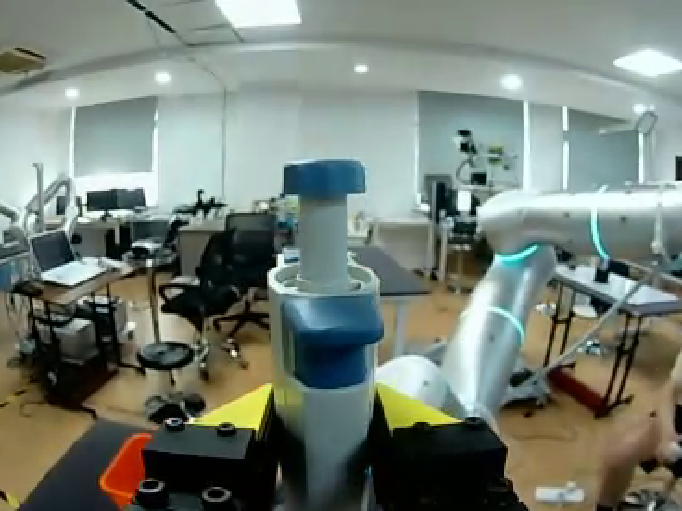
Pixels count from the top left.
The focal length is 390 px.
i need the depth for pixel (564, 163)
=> 5190 mm
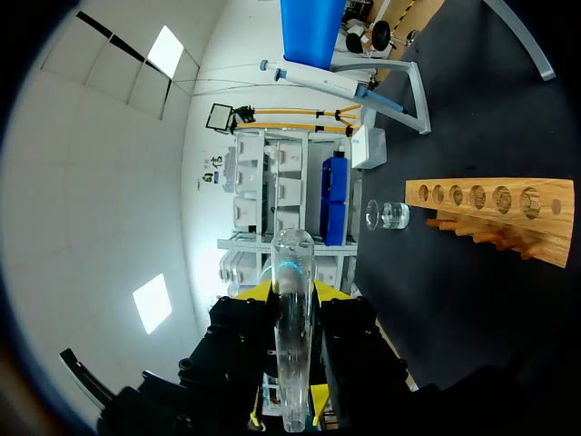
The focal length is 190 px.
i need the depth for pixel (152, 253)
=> 1781 mm
